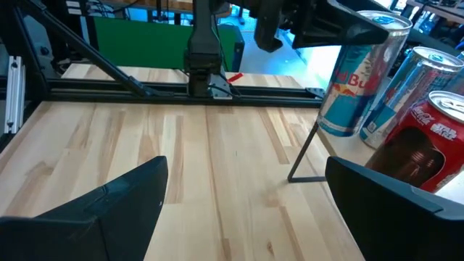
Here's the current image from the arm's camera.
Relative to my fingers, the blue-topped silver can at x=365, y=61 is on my right.
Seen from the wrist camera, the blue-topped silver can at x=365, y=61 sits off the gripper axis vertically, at 3.7 cm up.
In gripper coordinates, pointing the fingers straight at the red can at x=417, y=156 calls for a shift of 16.2 cm right and 4.3 cm down.
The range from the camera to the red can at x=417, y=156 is 21.5 cm.
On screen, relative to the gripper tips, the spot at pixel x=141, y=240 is lower.
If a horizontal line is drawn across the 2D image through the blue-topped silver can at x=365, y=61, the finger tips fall below it.
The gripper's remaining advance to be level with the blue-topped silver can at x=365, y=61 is 14.4 cm.
